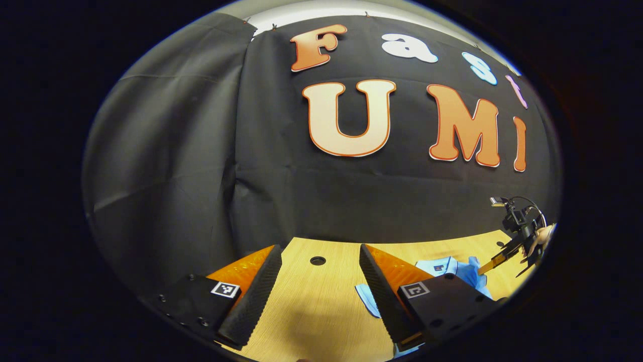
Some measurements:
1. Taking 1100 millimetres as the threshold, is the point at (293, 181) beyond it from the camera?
Nope.
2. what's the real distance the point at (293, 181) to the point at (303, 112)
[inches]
It comes to 12.5 inches.
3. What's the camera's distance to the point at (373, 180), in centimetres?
Estimated at 54.4 centimetres.
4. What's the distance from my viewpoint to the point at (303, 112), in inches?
Estimated at 22.2 inches.
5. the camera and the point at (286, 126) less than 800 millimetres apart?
Yep.
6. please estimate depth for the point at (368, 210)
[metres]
It's roughly 0.578 metres from the lens.
